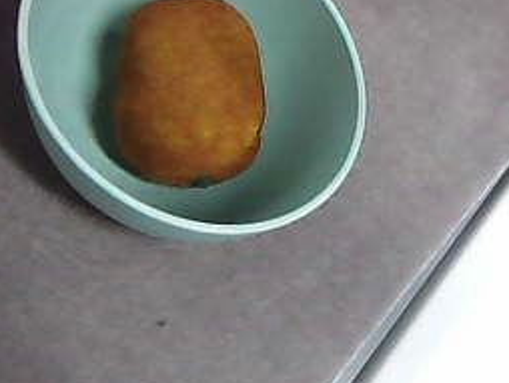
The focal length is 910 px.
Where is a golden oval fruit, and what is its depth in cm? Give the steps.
Pixel: (189, 89)
Edge pixels: (115, 90), (263, 90)
Size in pixels = 263 - 115 = 148 px
True size ≈ 5.2 cm
Depth = focal length · true size / size in pixels = 910 · 5.2 / 148 = 32.0 cm
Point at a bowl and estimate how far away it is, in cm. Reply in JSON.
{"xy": [61, 67], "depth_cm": 33.0}
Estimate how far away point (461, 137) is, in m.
0.41
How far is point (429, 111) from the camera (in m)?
0.41
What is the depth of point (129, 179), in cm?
33.6
